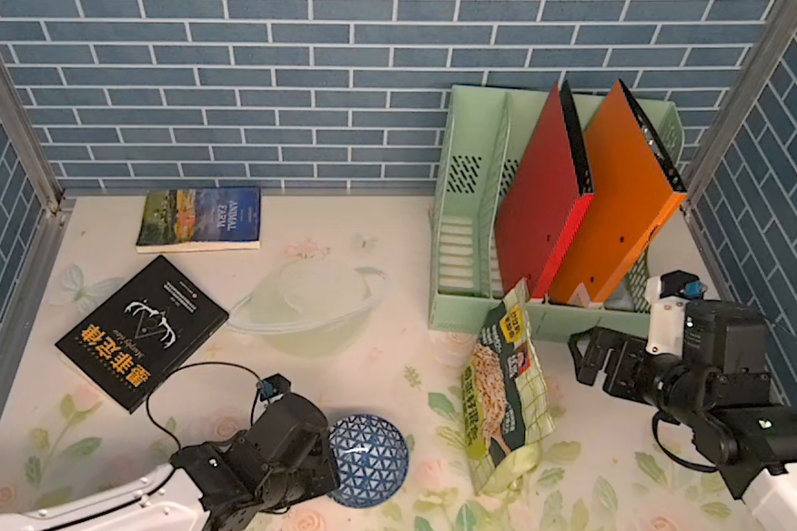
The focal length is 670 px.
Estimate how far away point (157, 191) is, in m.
1.218
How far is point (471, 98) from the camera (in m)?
1.017
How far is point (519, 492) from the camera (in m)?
0.880
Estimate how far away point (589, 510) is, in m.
0.870
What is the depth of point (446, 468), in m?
0.904
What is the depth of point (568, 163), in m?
0.840
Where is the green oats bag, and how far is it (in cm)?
(507, 421), 81.0 cm
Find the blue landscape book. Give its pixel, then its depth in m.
(175, 219), 1.179 m
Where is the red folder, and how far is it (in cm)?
(549, 217), 83.9 cm
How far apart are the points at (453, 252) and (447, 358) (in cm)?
21.0
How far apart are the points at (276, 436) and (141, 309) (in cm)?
45.5
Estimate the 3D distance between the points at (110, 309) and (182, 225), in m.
0.223
